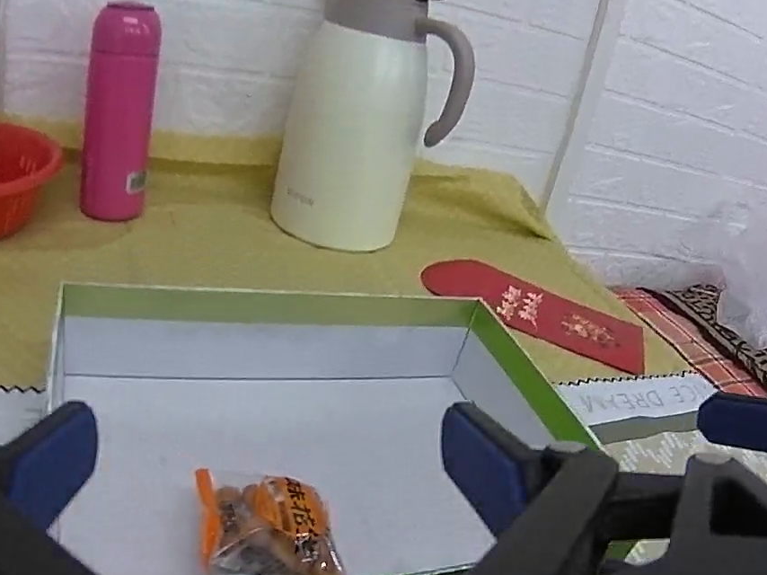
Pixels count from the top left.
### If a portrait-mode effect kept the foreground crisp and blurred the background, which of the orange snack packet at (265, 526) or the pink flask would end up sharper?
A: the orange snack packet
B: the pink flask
A

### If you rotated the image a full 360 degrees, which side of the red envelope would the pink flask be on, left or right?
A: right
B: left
B

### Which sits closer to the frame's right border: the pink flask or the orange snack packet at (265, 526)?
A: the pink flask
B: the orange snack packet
B

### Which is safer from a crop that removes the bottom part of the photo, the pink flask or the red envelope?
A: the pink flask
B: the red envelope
A

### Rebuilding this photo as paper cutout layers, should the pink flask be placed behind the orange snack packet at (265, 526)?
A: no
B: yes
B

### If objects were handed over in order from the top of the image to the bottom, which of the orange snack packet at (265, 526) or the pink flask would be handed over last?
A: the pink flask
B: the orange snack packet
B

